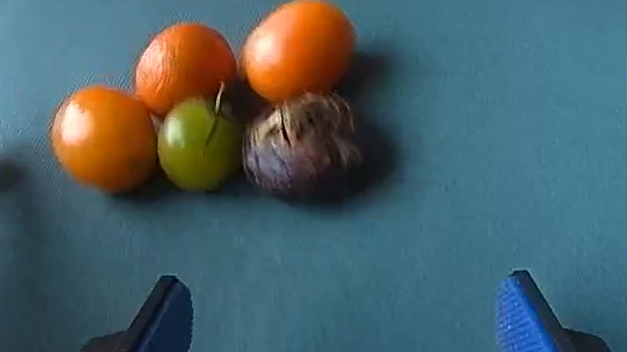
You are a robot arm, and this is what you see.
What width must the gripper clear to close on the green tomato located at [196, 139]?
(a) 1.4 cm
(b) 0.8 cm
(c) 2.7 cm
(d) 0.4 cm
c
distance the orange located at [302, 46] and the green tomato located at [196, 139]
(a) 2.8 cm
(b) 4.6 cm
b
